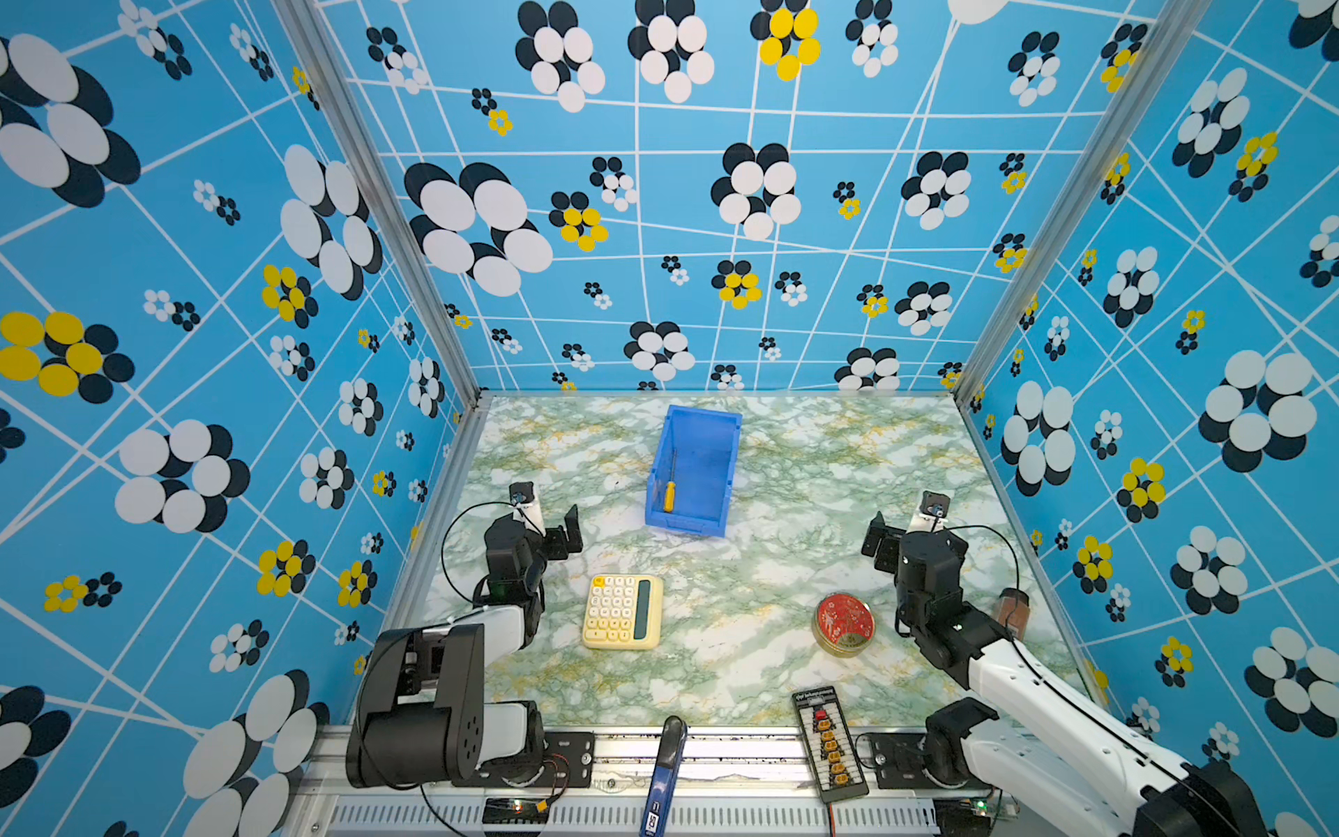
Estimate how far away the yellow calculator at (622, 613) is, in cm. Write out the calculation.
Actual size ≈ 11.8 cm
Edge pixels: (622, 577), (622, 649)
Apparent size = 649 - 577 = 72 px
Focal length ≈ 510 px
Depth = focal length * actual size / apparent size = 510 * 11.8 / 72 = 83.6 cm
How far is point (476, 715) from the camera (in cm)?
46.7
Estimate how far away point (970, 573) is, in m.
0.938
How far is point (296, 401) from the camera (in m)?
0.725
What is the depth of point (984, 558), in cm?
95.5
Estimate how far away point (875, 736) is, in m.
0.764
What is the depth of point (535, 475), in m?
1.088
